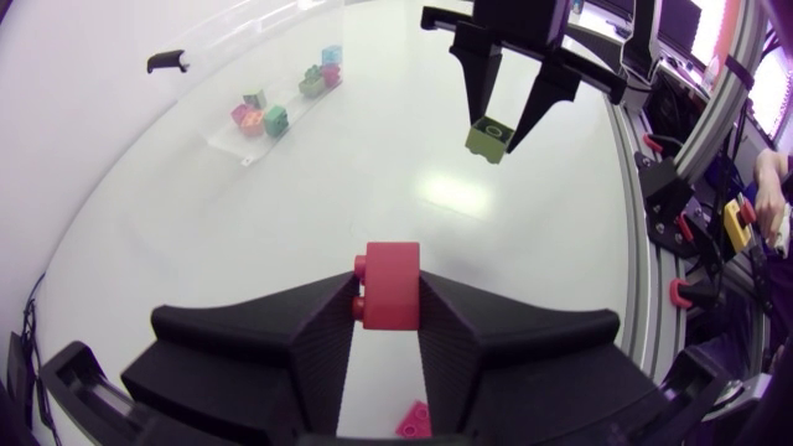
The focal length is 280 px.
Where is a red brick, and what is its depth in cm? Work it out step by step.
Pixel: (388, 285)
Edge pixels: (385, 242), (385, 330)
Span in pixels = 330 - 242 = 88 px
Real span ≈ 3.2 cm
Depth = focal length × real span / span in pixels = 280 × 3.2 / 88 = 10.2 cm
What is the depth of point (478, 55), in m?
0.175
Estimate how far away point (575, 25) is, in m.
0.832
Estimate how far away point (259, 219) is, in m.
0.293
